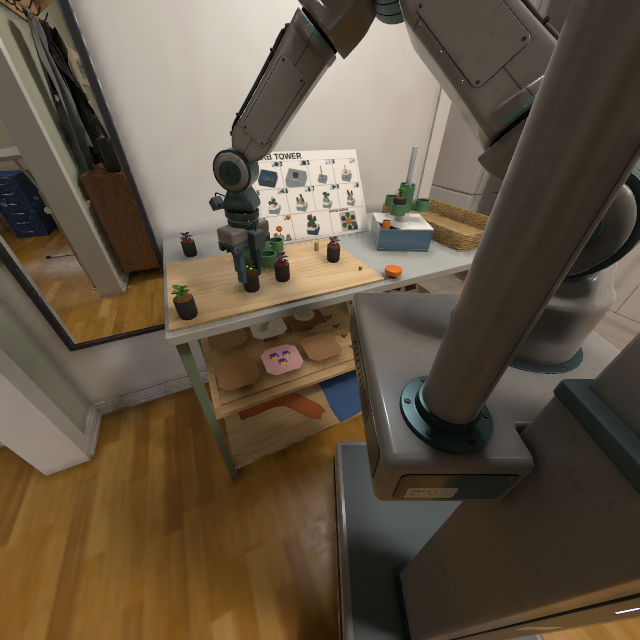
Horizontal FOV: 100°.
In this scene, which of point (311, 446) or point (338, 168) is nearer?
point (338, 168)

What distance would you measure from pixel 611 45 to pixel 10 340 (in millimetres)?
1372

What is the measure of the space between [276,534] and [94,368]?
3.272 feet

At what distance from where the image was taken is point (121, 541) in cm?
89.3

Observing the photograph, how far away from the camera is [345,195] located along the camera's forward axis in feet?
3.313

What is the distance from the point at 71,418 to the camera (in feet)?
3.516

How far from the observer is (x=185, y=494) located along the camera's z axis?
1.006 m

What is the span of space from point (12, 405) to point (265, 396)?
2.624 ft

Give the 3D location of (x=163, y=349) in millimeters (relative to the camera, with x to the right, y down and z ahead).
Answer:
(-722, 136, 1232)

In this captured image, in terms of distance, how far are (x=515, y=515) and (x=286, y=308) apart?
50.6 centimetres

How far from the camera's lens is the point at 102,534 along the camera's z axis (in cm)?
90.7

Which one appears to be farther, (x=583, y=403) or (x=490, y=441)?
(x=490, y=441)

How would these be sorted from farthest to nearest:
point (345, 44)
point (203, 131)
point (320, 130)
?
point (320, 130) → point (203, 131) → point (345, 44)

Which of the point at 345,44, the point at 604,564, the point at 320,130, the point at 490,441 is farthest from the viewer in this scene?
the point at 320,130

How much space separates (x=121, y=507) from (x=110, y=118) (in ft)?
4.165

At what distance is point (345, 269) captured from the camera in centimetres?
77.4

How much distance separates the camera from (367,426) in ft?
1.049

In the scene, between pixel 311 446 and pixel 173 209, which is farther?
pixel 311 446

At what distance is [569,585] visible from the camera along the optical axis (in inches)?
8.37

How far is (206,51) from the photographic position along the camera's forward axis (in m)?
0.770

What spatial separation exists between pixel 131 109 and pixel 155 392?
1.152 meters

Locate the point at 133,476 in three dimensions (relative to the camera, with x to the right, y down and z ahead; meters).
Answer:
(-0.736, 0.617, 1.053)

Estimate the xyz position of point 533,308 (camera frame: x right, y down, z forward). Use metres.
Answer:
(0.135, -0.007, 0.168)
